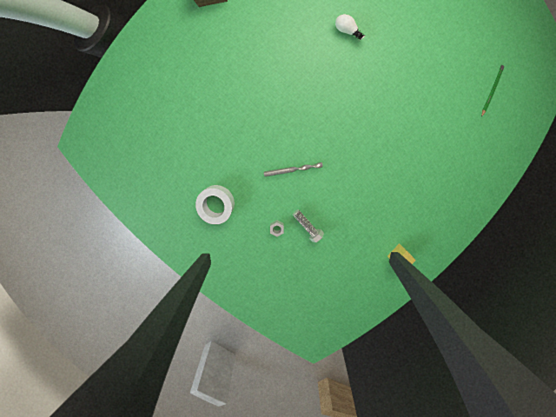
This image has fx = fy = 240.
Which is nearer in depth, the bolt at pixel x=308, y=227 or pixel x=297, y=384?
The bolt at pixel x=308, y=227
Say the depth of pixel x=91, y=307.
Around 160.6 cm
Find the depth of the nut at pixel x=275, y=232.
Around 33.7 cm
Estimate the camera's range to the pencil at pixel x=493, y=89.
Around 25.0 cm
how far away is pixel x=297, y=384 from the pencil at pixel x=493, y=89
Around 247.7 cm
